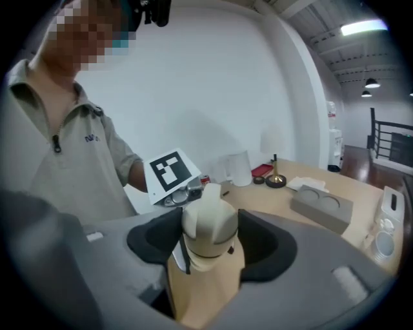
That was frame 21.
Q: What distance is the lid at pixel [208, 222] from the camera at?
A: 70 mm
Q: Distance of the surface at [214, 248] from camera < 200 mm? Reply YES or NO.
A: YES
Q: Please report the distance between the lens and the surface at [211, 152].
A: 660 mm
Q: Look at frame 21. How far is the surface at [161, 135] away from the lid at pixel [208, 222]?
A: 607 mm
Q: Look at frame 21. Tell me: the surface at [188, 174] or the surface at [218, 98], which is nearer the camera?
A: the surface at [188, 174]
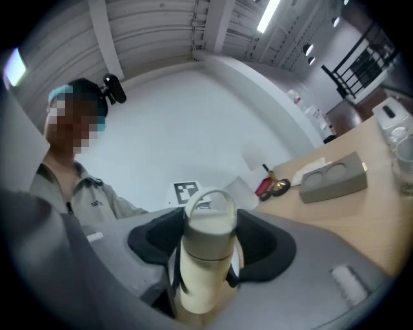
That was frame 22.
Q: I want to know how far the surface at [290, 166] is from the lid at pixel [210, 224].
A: 769 mm
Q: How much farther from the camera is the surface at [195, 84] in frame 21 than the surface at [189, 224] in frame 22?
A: 453 mm
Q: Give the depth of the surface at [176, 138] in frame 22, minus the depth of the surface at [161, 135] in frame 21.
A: 184 mm
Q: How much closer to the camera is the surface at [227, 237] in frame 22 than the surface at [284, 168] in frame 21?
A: 546 mm
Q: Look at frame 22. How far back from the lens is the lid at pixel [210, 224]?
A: 82 mm
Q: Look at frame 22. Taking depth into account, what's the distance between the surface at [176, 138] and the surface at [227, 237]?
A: 762 mm
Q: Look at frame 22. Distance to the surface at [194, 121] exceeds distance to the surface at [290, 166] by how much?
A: 248 mm
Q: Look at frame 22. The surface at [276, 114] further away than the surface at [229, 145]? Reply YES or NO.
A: YES
